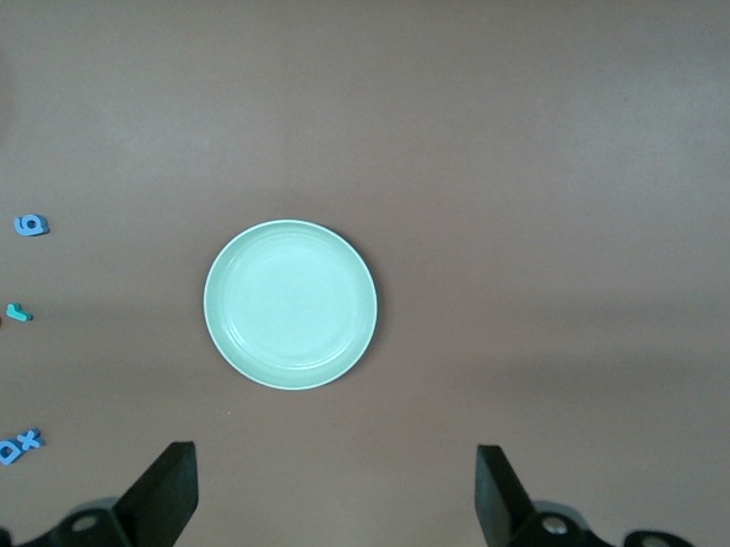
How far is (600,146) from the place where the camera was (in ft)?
1.706

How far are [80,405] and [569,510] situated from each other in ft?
2.090

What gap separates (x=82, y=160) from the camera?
556 millimetres

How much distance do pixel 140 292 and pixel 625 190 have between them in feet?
1.893

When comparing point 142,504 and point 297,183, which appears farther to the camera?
point 297,183

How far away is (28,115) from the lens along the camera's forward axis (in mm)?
552

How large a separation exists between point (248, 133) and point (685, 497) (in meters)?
0.689

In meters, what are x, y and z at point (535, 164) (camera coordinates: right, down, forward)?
(0.190, -0.121, 0.527)

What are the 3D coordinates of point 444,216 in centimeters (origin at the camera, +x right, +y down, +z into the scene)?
(9.1, -6.5, 54.2)

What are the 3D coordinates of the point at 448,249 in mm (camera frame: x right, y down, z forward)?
(96, -27, 547)

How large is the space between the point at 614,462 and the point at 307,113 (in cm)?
55.8

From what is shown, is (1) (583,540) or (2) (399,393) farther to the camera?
(2) (399,393)

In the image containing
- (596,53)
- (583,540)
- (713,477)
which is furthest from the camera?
(713,477)

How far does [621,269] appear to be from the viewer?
1.768 feet

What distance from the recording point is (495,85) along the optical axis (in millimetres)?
517

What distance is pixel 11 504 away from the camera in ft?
2.075

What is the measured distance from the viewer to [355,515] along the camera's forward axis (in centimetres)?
60.5

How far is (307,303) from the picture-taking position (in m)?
0.560

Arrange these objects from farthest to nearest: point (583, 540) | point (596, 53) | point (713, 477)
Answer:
point (713, 477) > point (596, 53) > point (583, 540)

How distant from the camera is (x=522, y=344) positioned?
1.833 ft

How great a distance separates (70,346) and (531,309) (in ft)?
1.860

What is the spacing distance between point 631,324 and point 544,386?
0.125 m

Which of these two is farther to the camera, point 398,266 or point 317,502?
point 317,502
